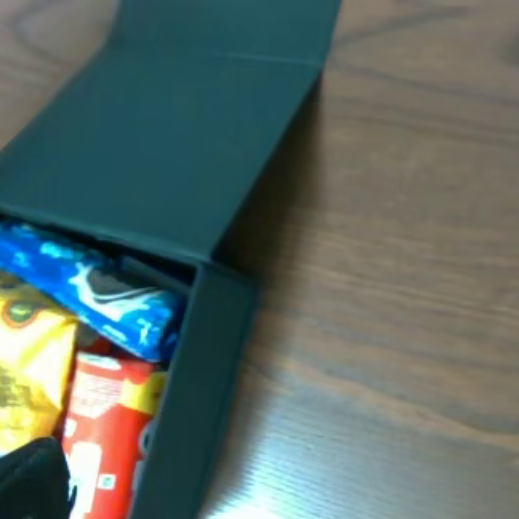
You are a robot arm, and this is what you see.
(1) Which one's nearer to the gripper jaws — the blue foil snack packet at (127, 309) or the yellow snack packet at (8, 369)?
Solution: blue foil snack packet
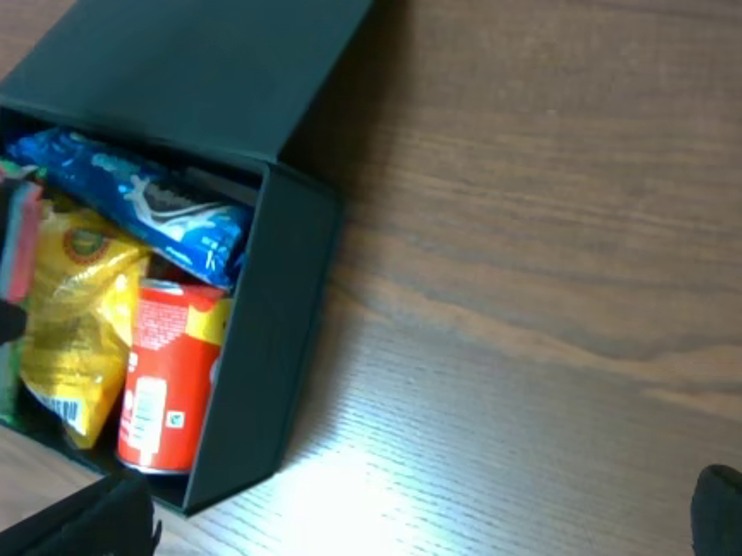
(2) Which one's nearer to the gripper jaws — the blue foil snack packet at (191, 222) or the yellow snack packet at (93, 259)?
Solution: blue foil snack packet
